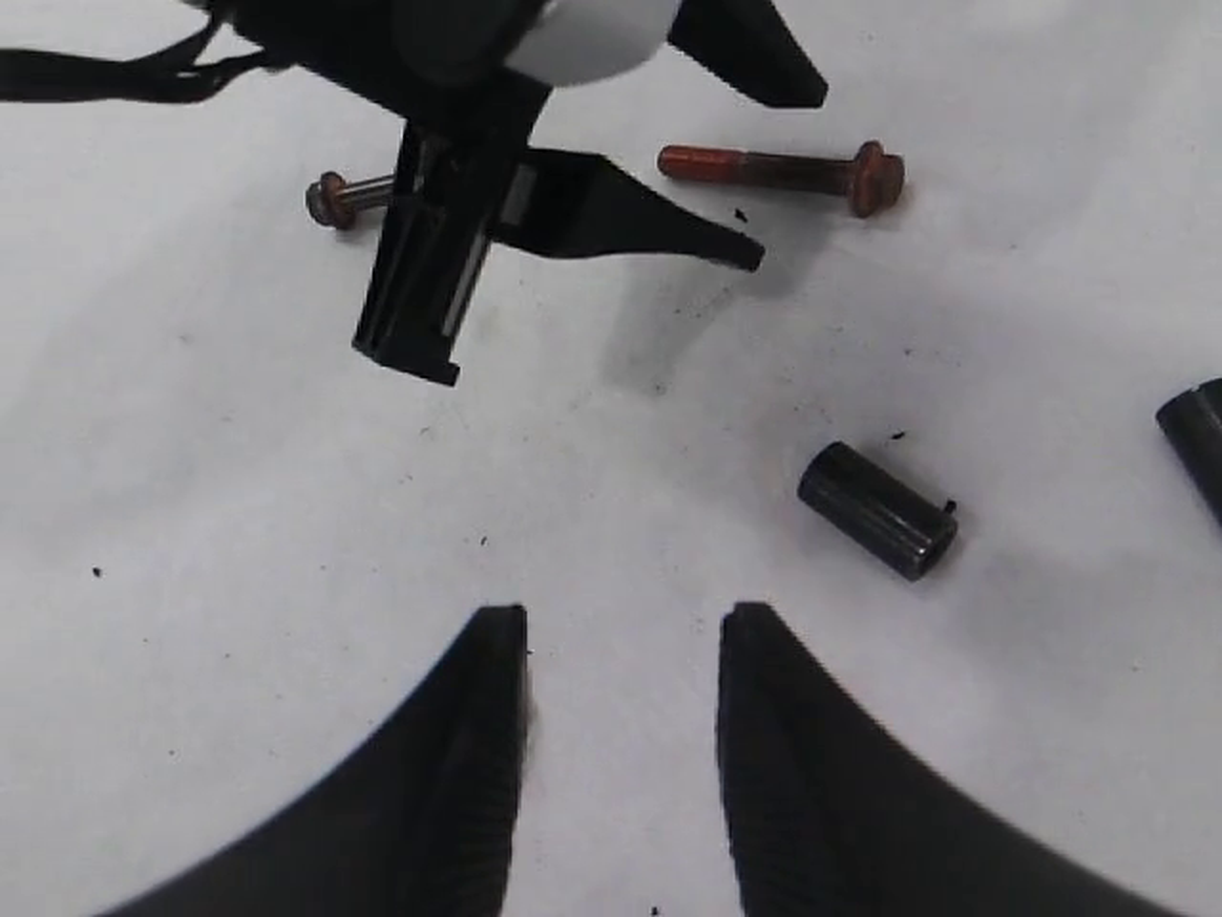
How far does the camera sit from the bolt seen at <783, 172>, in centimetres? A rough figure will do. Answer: It's 26 centimetres away.
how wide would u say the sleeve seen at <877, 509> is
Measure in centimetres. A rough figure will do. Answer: It measures about 2 centimetres.
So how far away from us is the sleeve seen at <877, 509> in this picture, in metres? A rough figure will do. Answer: About 0.22 metres from the camera.
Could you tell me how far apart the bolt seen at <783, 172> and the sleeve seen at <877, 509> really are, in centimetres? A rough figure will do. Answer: Looks like 10 centimetres.
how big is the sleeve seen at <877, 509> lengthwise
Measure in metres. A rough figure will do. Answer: close to 0.04 metres
